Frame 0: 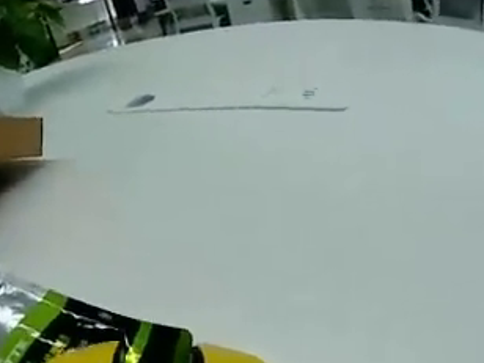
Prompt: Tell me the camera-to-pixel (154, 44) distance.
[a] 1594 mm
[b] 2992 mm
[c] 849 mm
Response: c

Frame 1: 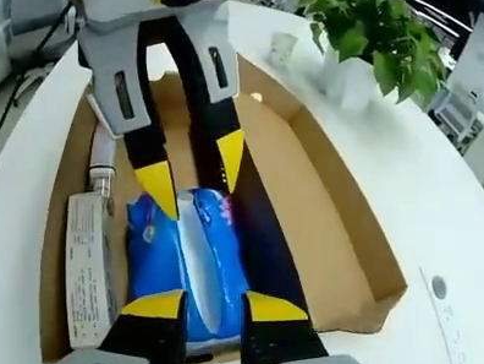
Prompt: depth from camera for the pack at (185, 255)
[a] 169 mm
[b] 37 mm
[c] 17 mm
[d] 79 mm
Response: a

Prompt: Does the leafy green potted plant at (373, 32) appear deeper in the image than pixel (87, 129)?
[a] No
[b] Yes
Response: b

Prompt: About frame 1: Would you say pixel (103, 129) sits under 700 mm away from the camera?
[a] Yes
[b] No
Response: a

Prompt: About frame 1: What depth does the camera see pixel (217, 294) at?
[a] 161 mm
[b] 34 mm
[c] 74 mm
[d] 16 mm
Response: a

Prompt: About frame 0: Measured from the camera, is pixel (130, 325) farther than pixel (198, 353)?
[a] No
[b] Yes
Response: b

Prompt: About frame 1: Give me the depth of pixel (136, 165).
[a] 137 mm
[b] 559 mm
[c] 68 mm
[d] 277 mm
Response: a

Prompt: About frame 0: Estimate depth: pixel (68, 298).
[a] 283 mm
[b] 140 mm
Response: b

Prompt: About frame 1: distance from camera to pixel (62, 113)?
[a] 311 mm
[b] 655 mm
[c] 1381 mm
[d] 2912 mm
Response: a

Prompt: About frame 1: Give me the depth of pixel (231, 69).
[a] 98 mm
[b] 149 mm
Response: b

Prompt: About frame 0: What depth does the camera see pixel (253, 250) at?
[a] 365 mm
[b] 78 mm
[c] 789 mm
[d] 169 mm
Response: d

